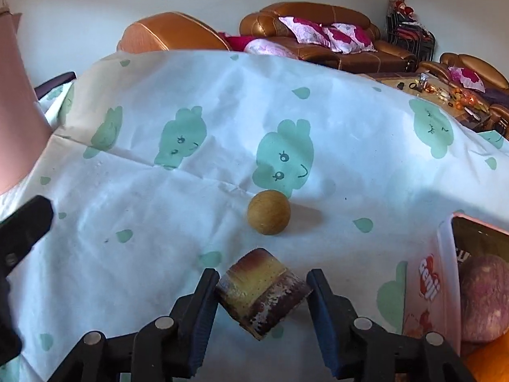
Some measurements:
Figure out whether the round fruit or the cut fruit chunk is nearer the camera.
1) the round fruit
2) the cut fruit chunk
2) the cut fruit chunk
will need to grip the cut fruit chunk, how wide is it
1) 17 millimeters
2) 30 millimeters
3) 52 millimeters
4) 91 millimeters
2) 30 millimeters
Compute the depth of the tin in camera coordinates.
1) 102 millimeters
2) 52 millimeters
1) 102 millimeters
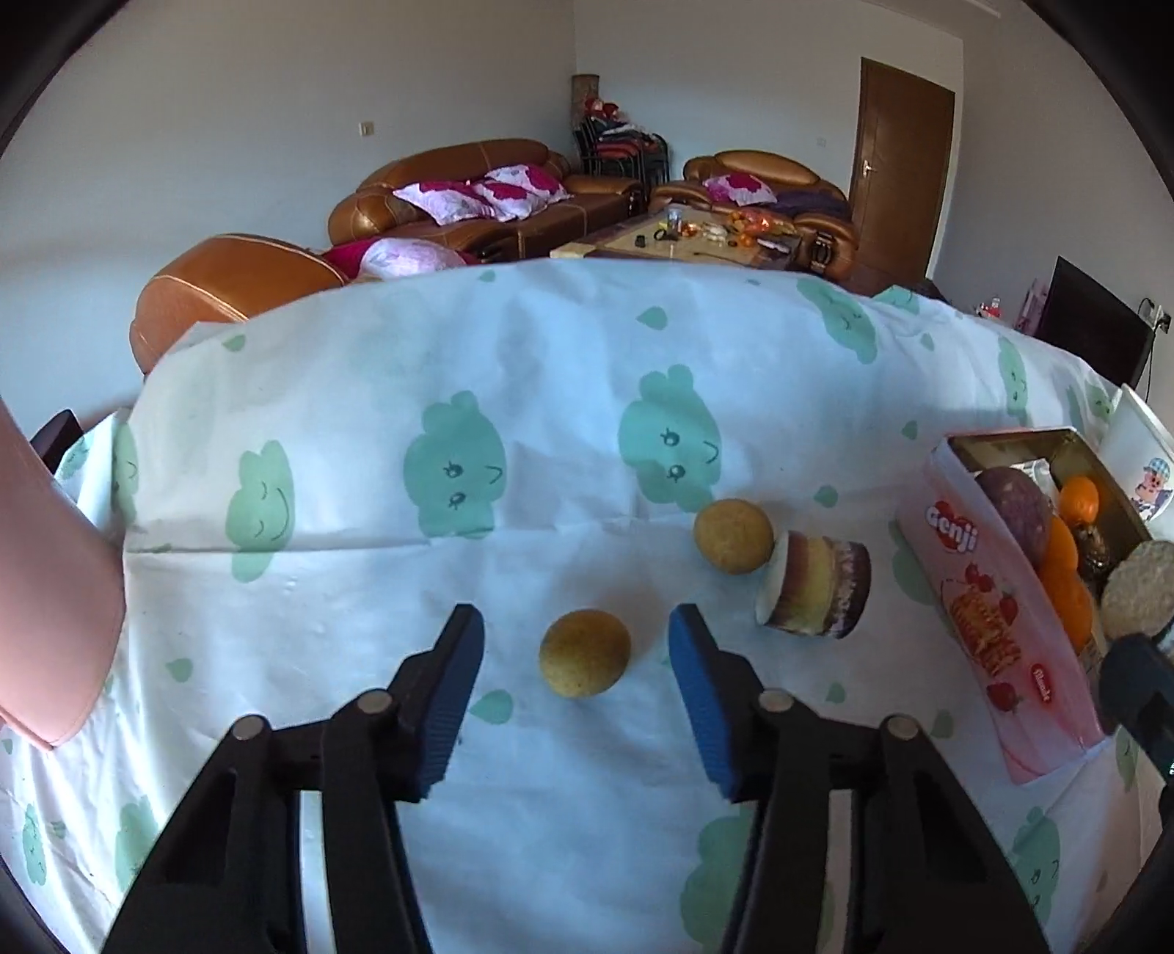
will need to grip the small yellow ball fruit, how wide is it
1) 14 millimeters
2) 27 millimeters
2) 27 millimeters
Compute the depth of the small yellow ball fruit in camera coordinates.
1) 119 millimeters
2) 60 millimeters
1) 119 millimeters
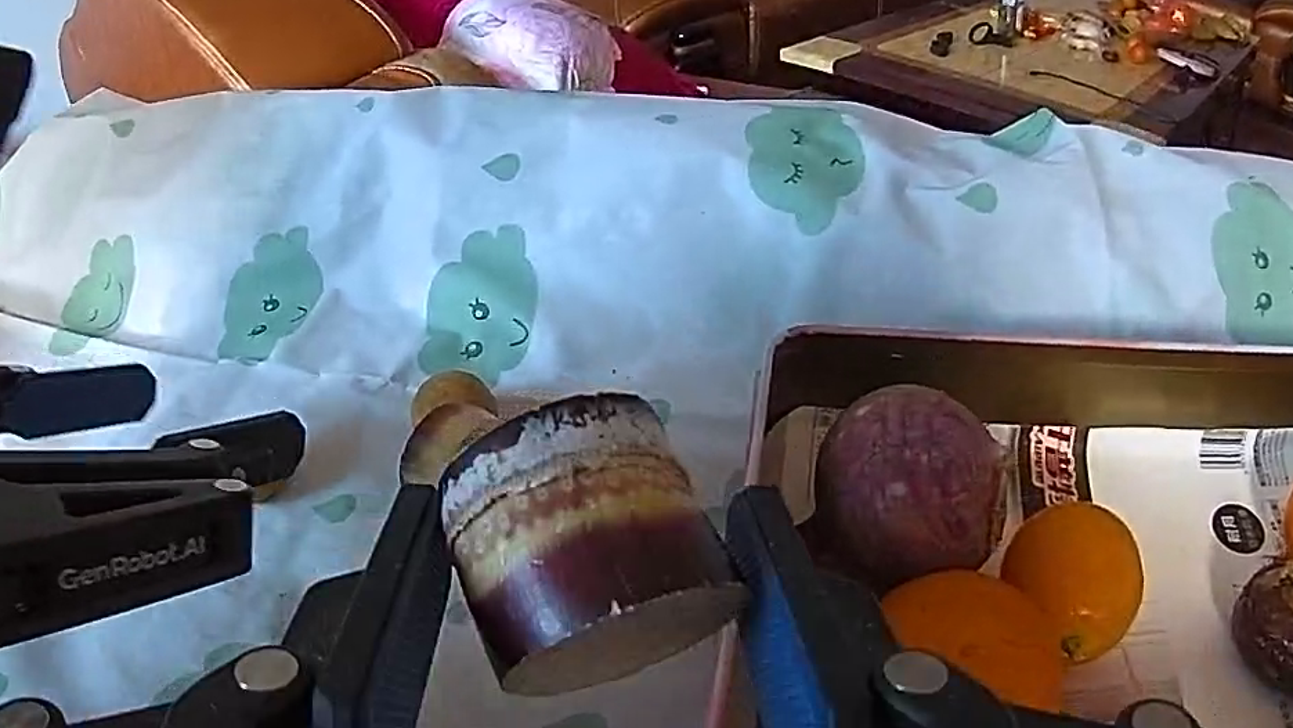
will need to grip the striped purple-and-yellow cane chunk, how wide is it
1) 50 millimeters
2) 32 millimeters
2) 32 millimeters
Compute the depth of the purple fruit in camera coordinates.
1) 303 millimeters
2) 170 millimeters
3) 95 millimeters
2) 170 millimeters
